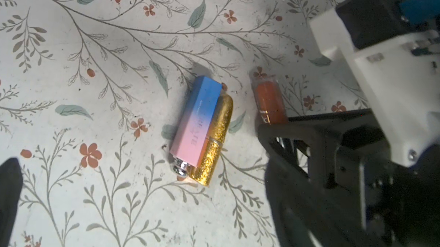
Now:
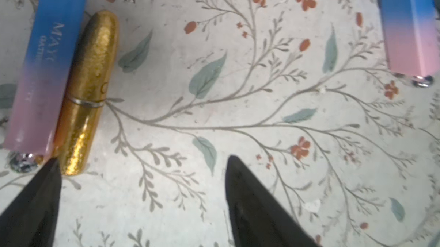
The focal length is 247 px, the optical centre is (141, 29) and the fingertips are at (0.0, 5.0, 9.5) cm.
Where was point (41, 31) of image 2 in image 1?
[201, 98]
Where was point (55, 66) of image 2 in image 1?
[204, 117]
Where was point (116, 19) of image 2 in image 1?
[232, 100]
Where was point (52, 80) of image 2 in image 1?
[202, 124]
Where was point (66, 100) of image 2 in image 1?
[205, 139]
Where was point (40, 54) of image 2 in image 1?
[198, 109]
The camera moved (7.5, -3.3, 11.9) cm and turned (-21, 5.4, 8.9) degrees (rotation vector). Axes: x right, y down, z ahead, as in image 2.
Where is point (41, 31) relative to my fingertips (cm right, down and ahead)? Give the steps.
Match in image 1: (201, 98)
Lens distortion: small
With the camera's turn undone = (201, 98) rotated by (21, -5.4, -8.9) degrees = (178, -2)
Shift in x = 178 - 41 = 137 px
Pixels from centre = 178 - 141 = 37 px
Depth = (focal length * move right - pixels from centre * move ahead) / shift = (247 * 7.5 - 37 * 11.9) / 137 = (1852.5 - 440.3) / 137 = 1412.2 / 137 = 10.3 cm
Right of the camera = (x - centre x) * depth / focal length = (41 - 141) * 10.3 / 247 = -4.2 cm
Down from the camera = (y - centre y) * depth / focal length = (31 - 29) * 10.3 / 247 = 0.1 cm
Offset = (right, down, depth) - fingertips = (-4.2, 0.1, 10.3) - (0.0, 5.0, 9.5) = (-4.2, -4.9, 0.8) cm
Between the fingers? no
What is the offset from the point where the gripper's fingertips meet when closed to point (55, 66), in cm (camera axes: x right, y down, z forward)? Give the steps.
Match in image 1: (204, 117)
Lens distortion: small
With the camera's turn undone = (204, 117) rotated by (21, -5.4, -8.9) degrees = (182, 14)
Shift in x = 182 - 55 = 127 px
Pixels from centre = 182 - 141 = 41 px
Depth = (focal length * move right - pixels from centre * move ahead) / shift = (247 * 7.5 - 41 * 11.9) / 127 = (1852.5 - 487.9) / 127 = 1364.6 / 127 = 10.7 cm
Right of the camera = (x - centre x) * depth / focal length = (55 - 141) * 10.7 / 247 = -3.7 cm
Down from the camera = (y - centre y) * depth / focal length = (66 - 29) * 10.7 / 247 = 1.6 cm
Offset = (right, down, depth) - fingertips = (-3.7, 1.6, 10.7) - (0.0, 5.0, 9.5) = (-3.7, -3.4, 1.2) cm
Between the fingers? no
